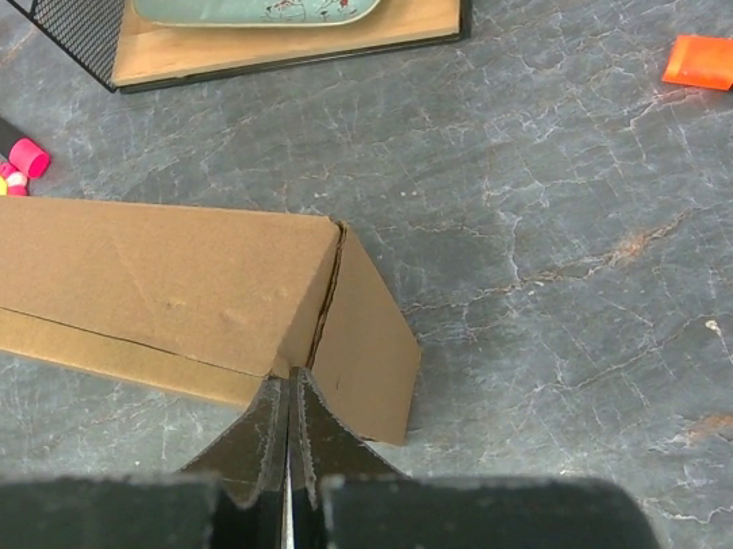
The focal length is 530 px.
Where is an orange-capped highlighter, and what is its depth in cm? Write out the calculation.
Location: (701, 61)
Opposite edges: (697, 85), (703, 37)
Size in pixels = √((703 − 697)² + (85 − 37)²) = 48 px
Actual size ≈ 2.5 cm
Distance = focal length × actual size ÷ size in pixels = 530 × 2.5 ÷ 48 = 27.6 cm
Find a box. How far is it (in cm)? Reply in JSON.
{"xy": [181, 299], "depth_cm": 16.3}
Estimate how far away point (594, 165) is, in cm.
30.8
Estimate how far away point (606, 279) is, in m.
0.293
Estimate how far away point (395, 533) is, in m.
0.032
